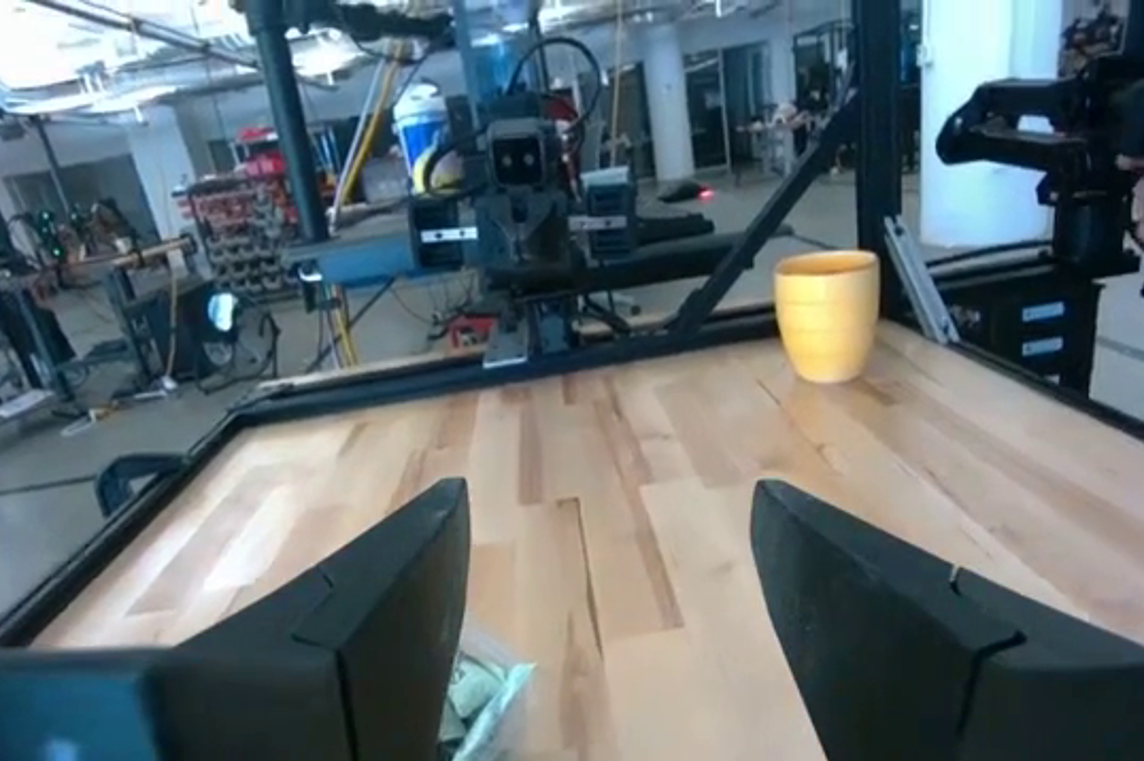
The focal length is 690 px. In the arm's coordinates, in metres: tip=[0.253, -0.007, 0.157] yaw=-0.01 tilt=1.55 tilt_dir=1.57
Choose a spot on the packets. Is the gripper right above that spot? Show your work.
Packets: pixel (483, 704)
Going straight down, the gripper lands: below the image
Error right in the image ~ -0.068 m
Error up in the image ~ 0.134 m
Image right, in the arm's axes = (cos(yaw), sin(yaw)) = (cos(-0.01), sin(-0.01)) = (1.000, -0.010)
Image up, in the arm's axes = (-sin(yaw), cos(yaw)) = (0.010, 1.000)
Move = error right * image right + error up * image up = -0.068 * (1.000, -0.010) + 0.134 * (0.010, 1.000) = (-0.067, 0.135) m
Goal = tip + move = (0.253, -0.007) + (-0.067, 0.135) = (0.186, 0.128) m
Distance to move = sqrt((-0.067)**2 + 0.135**2) = 0.151 m
Lined up (within 0.02 m)? 0.151 >= 0.02, so no
